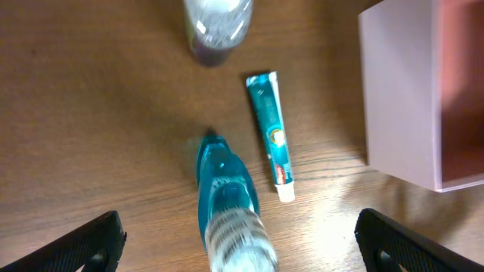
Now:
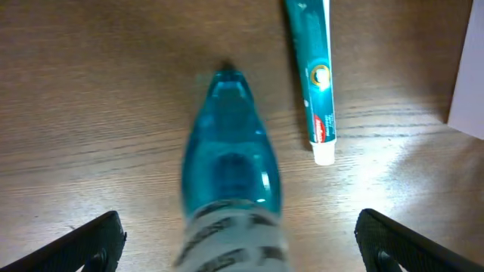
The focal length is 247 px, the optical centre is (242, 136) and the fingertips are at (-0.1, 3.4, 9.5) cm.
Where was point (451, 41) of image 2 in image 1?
[358, 111]
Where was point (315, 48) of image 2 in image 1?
[271, 118]
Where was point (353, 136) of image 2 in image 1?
[306, 178]
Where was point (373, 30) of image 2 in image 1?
[308, 105]
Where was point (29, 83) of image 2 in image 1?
[52, 151]
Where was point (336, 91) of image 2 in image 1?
[289, 146]
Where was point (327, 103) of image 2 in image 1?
[284, 155]
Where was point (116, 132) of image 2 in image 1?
[121, 187]
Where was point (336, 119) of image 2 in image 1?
[292, 166]
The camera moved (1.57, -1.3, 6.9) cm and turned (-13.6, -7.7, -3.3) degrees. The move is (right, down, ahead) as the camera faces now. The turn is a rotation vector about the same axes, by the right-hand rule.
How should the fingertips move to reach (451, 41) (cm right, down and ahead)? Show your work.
Same point in image 1: (358, 111)
Lens distortion: small
Corrected for the turn = (358, 111) rotated by (13.6, 7.7, 3.3) degrees = (413, 53)
Disparity in x = 413 - 451 = -38 px
Pixels from centre = 413 - 242 = 171 px
Depth = (focal length * move right - pixels from centre * move ahead) / disparity = (247 * 1.57 - 171 * 6.9) / (-38) = (387.79 - 1179.9) / (-38) = -792.11 / (-38) = 20.8 cm
Right of the camera ≈ 17.8 cm
Down from the camera ≈ -8.1 cm
Offset = (right, down, depth) - fingertips = (17.8, -8.1, 20.8) - (-0.1, 3.4, 9.5) = (17.9, -11.5, 11.3) cm
Between the fingers? no
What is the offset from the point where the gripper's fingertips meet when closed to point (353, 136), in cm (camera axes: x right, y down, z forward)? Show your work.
Same point in image 1: (306, 178)
Lens distortion: small, but the parallax is too slight for a reliable depth
Depth ≈ 22.6 cm
Right of the camera = (x - centre x) * depth / focal length = (353 - 242) * 22.6 / 247 = 10.2 cm
Down from the camera = (y - centre y) * depth / focal length = (136 - 136) * 22.6 / 247 = 0.0 cm
Offset = (right, down, depth) - fingertips = (10.2, 0.0, 22.6) - (-0.1, 3.4, 9.5) = (10.3, -3.4, 13.1) cm
Between the fingers? no
